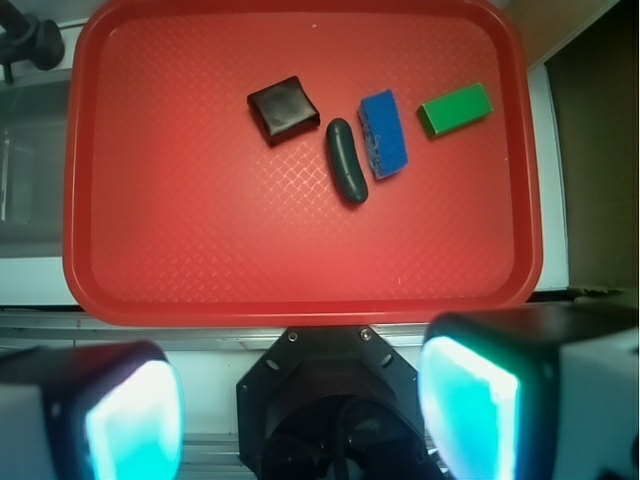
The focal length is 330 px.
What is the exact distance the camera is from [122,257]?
28.5cm

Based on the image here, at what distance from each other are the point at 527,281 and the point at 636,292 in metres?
0.083

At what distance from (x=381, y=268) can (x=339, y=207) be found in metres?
0.065

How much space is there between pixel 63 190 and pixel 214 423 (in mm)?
244

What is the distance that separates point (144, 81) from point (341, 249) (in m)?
0.237

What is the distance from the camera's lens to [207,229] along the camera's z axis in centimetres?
28.8

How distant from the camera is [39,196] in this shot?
0.289m

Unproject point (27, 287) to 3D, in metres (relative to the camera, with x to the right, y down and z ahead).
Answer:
(-0.255, 0.039, 0.285)

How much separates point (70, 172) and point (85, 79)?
0.088 meters

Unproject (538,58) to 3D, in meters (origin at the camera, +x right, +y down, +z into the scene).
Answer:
(0.206, -0.164, 0.268)

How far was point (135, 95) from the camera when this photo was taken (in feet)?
0.961

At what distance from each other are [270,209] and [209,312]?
102mm

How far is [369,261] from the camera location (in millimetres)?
290

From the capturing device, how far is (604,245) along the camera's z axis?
0.261 meters

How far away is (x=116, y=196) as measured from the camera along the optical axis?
0.945 ft

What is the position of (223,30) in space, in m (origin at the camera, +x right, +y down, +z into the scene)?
(-0.075, -0.200, 0.297)

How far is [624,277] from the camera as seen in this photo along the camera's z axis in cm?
24.3

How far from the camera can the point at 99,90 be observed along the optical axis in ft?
0.961
